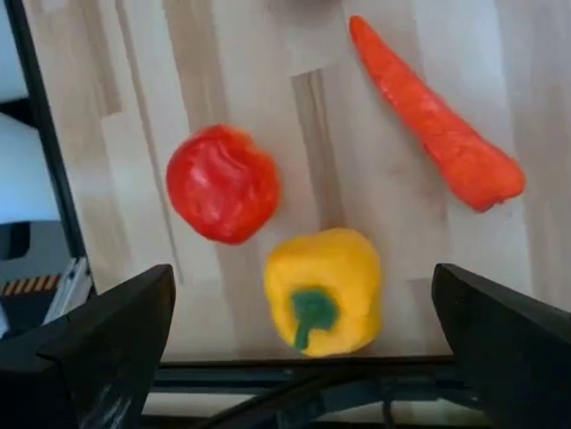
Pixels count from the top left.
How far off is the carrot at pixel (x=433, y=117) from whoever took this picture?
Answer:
~224 mm.
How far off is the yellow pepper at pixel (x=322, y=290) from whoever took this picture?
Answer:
~213 mm.
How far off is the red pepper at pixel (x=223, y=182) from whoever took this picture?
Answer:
~243 mm.
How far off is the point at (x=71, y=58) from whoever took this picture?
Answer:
~334 mm.
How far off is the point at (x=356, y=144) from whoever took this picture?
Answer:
~268 mm.
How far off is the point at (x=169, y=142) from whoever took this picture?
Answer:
~315 mm.
